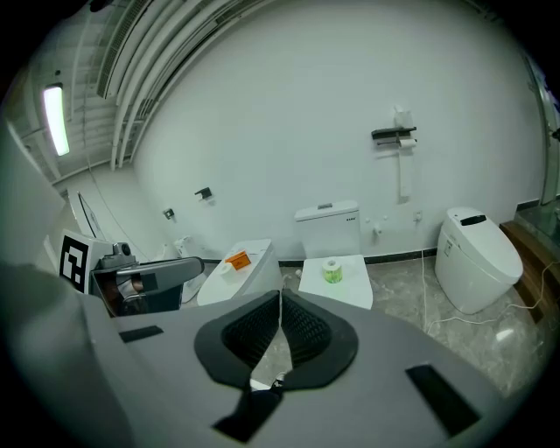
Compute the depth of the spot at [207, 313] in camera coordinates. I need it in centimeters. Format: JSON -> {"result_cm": 6}
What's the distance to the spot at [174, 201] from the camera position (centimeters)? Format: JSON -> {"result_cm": 170}
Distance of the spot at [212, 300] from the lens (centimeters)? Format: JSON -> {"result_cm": 67}
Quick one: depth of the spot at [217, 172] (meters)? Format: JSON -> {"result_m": 1.22}
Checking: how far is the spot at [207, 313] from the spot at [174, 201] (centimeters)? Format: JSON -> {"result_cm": 231}
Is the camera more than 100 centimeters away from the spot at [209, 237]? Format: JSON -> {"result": true}
